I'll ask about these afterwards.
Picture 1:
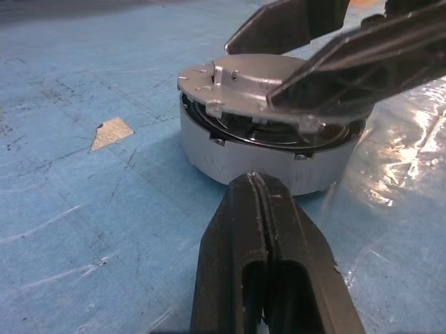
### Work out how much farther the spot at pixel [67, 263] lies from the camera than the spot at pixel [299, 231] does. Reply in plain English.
The front-to-back separation from the spot at pixel [299, 231] back to the spot at pixel [67, 263] is 39mm.

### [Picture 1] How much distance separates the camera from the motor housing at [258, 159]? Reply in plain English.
Judging by eye, the motor housing at [258, 159] is 111mm from the camera.

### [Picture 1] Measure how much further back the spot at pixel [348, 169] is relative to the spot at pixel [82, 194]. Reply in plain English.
The depth of the spot at pixel [348, 169] exceeds that of the spot at pixel [82, 194] by 25mm.

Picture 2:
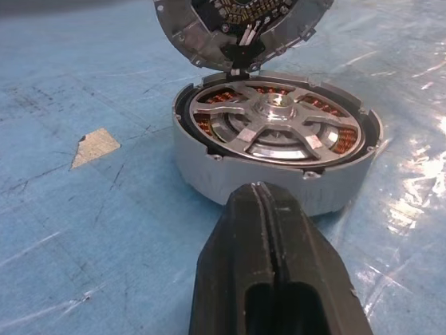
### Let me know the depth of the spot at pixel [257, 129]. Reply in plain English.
The camera sees the spot at pixel [257, 129] at a depth of 136mm.

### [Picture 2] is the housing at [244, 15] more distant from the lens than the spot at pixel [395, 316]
yes

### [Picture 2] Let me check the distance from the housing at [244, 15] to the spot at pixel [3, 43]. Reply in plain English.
The housing at [244, 15] and the spot at pixel [3, 43] sit about 262mm from each other.

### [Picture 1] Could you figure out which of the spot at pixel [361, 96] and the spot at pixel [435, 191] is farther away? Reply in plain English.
Looking at the spot at pixel [361, 96] and the spot at pixel [435, 191], the one further back is the spot at pixel [435, 191].

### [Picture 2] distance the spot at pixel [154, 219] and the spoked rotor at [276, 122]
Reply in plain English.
As the crow flies, the spot at pixel [154, 219] to the spoked rotor at [276, 122] is 67mm.

